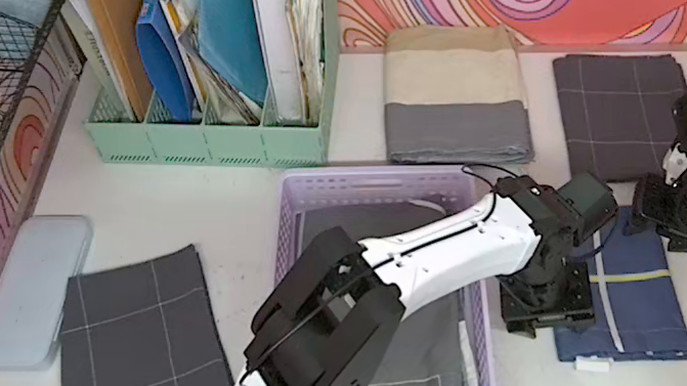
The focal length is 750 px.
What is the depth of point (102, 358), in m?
0.895
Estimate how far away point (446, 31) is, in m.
1.236
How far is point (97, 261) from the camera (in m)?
0.992
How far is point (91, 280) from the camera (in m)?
0.957
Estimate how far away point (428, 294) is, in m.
0.601
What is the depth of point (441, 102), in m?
1.156
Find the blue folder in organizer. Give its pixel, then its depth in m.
(158, 43), 0.970 m
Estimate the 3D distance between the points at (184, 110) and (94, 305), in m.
0.292
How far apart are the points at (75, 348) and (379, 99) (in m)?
0.541
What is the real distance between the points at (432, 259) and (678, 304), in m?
0.466
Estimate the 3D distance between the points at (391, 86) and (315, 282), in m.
0.619
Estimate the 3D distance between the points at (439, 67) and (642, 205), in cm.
41.4
